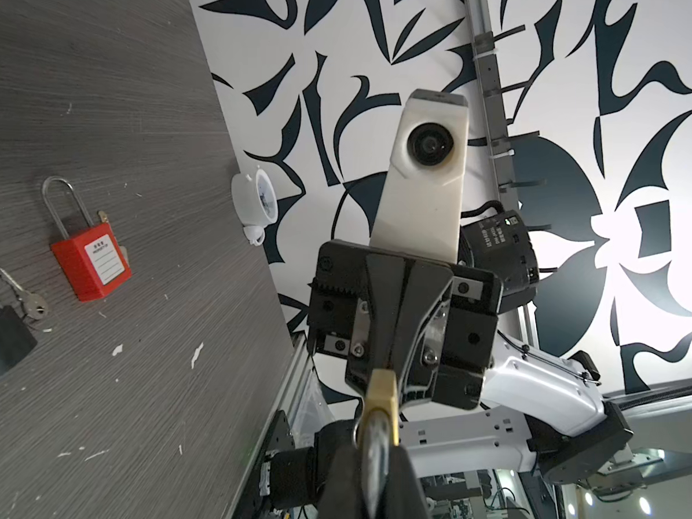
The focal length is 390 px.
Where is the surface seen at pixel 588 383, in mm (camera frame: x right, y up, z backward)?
(262, -125, -407)

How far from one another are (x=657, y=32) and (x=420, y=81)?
1.290 feet

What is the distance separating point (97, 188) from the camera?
1.136 feet

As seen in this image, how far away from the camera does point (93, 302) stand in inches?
12.52

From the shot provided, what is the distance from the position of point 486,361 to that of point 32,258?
301 mm

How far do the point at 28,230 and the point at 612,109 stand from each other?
2.625 ft

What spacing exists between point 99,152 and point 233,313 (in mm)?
254

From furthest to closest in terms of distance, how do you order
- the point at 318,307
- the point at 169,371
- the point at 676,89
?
the point at 676,89 → the point at 169,371 → the point at 318,307

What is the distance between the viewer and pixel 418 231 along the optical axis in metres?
0.205

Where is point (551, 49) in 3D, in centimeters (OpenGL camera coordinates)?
(34.7, 33.0, -62.5)

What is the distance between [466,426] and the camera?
45.5 centimetres

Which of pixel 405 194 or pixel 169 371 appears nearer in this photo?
pixel 405 194

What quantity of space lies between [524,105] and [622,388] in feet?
1.888

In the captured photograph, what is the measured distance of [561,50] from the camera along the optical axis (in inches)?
24.55

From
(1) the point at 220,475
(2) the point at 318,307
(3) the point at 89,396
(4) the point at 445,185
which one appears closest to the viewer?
(4) the point at 445,185

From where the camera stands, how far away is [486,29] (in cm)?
61.2

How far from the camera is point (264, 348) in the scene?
616 millimetres

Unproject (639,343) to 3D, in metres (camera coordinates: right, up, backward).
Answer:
(0.584, -0.155, -0.744)

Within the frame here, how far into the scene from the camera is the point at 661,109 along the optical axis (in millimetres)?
630

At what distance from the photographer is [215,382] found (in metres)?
0.462

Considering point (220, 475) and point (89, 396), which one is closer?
point (89, 396)

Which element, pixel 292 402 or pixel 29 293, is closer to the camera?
pixel 29 293

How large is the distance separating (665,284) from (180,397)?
0.838m
